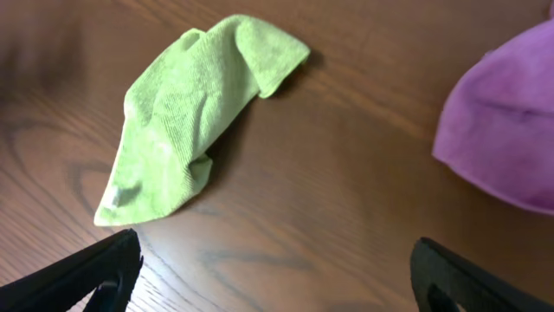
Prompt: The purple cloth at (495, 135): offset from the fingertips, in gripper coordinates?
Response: In the end effector's own frame, reaching the purple cloth at (495, 135) takes a move of 9 inches to the right, 1 inch down and 7 inches forward.

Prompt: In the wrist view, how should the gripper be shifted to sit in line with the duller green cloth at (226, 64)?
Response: Shift 2 inches to the left and 1 inch up.

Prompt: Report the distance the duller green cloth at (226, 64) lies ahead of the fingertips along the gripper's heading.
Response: 9 inches more.

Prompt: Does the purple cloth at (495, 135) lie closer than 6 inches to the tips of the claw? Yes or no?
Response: No.

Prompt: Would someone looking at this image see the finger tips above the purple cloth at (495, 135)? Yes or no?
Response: No.

